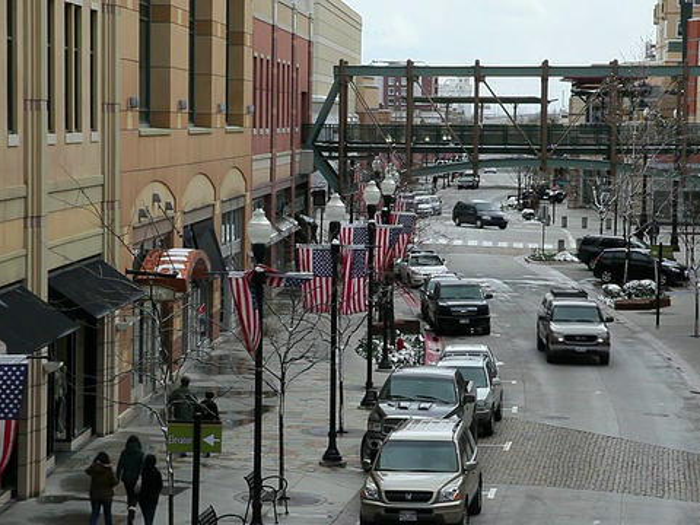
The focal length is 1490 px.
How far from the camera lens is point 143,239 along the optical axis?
113 feet

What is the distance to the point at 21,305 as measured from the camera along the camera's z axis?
2330 centimetres

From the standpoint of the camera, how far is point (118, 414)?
31748 millimetres

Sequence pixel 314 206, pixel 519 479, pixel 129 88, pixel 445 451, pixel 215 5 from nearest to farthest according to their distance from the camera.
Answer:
pixel 445 451 < pixel 519 479 < pixel 129 88 < pixel 215 5 < pixel 314 206

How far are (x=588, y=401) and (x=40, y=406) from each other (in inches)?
638

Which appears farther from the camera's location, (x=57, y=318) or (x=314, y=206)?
(x=314, y=206)

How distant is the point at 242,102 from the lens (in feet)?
158

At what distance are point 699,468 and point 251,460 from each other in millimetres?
8610

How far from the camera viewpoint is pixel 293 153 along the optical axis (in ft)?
205

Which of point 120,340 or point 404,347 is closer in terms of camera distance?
point 120,340

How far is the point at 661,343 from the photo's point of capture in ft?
156

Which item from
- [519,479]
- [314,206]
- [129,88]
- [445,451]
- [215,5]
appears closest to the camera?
[445,451]

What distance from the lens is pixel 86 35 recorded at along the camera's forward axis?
29.1 meters

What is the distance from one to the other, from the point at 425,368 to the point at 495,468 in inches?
107

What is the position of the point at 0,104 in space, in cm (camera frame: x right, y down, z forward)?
(-547, -248, 2320)

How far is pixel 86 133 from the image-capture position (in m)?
29.2

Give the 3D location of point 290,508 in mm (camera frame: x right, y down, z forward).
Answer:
(-984, 4092, 24780)

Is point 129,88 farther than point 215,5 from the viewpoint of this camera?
No

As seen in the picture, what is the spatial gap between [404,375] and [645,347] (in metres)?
19.3

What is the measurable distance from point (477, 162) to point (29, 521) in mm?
38887

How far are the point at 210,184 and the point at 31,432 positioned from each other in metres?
19.4

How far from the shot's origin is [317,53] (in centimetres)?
7736

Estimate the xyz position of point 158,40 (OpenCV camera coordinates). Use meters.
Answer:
(-4.71, -5.47, 36.49)
